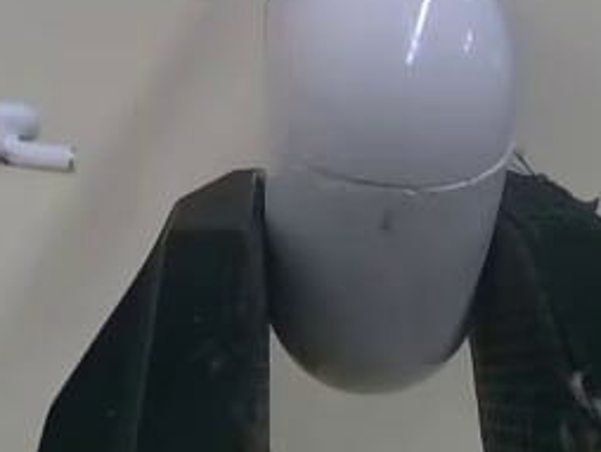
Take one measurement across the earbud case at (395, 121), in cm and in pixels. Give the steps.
Physical size ~ 1.9 cm
Opposite edges: (274, 119), (515, 124)
Size in pixels = sqrt((515 - 274)**2 + (124 - 119)**2) = 241 px
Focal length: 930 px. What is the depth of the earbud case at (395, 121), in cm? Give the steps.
Depth = focal length * physical size / size in pixels = 930 * 1.9 / 241 = 7.3 cm
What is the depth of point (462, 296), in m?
0.079
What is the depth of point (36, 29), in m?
0.315
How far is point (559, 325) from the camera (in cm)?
6.5
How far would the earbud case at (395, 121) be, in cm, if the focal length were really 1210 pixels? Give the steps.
Depth = focal length * physical size / size in pixels = 1210 * 1.9 / 241 = 9.5 cm
